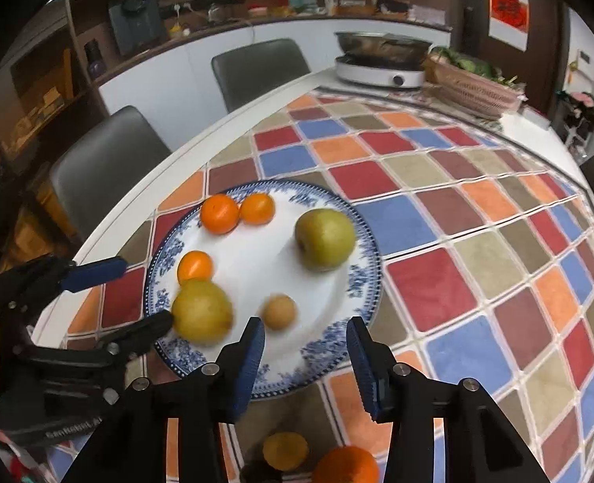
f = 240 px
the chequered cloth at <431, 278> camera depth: 18.3 centimetres
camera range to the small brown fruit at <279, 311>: 16.1 centimetres
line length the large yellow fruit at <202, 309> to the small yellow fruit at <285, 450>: 10.6 centimetres
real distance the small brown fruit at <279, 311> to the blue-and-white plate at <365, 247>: 8.8 centimetres
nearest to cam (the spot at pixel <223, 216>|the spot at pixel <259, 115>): the spot at pixel <223, 216>
